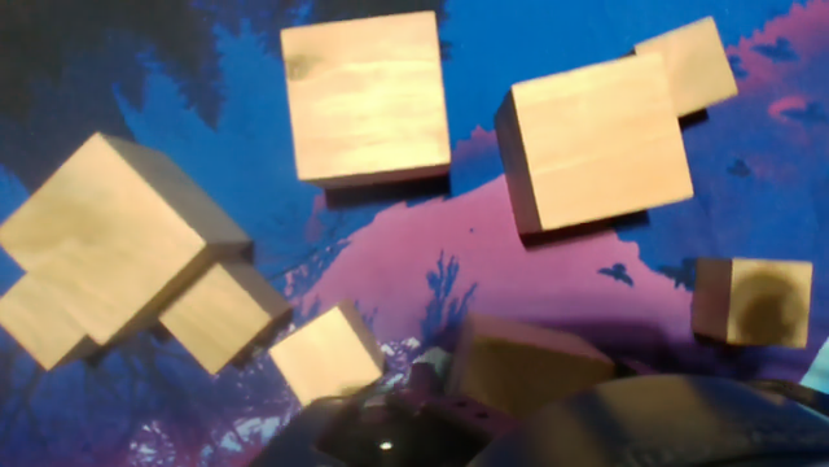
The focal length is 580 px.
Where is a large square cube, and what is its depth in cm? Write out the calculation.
Location: (119, 231)
Edges: (61, 299), (184, 175)
Size in pixels = √((184 - 61)² + (299 - 175)²) = 175 px
Real size ≈ 6.2 cm
Depth = focal length × real size / size in pixels = 580 × 6.2 / 175 = 20.5 cm
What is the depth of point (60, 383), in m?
0.236
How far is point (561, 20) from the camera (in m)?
0.238
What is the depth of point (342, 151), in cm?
18.9
